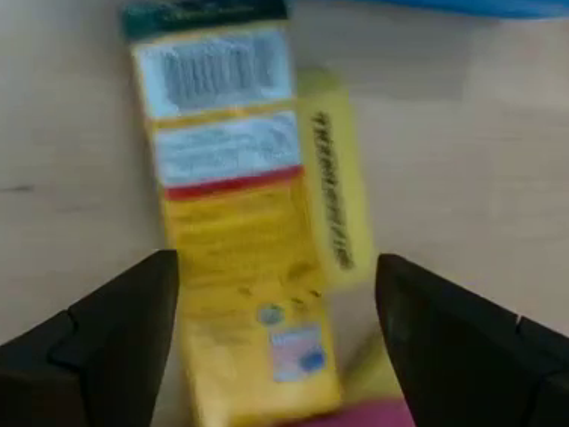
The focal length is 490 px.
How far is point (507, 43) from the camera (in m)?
0.165
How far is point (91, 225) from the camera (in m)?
0.119
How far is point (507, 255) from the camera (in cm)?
17.4
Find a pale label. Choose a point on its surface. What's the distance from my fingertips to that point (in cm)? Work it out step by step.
Where the fingertips would meet: at (274, 272), depth ≈ 11.0 cm
Pale label: at (228, 148), depth ≈ 11.0 cm
Ahead = object depth − fingertip depth = 11.0 − 11.0 = 0.0 cm
Right of the fingertips ≈ -1.0 cm
Down from the fingertips ≈ -2.8 cm
Distance = √(ahead² + right² + down²) = √(0.0² + (-1.0)² + (-2.8)²) = 3.0 cm
